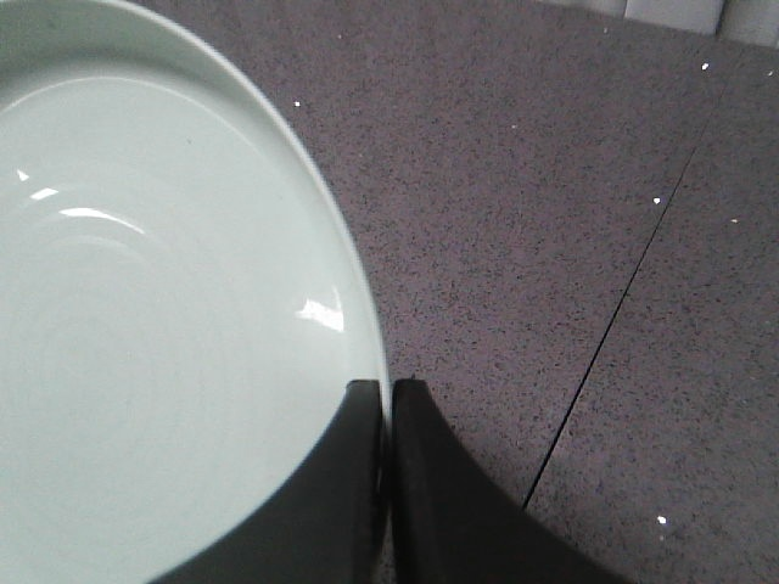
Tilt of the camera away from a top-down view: 35°
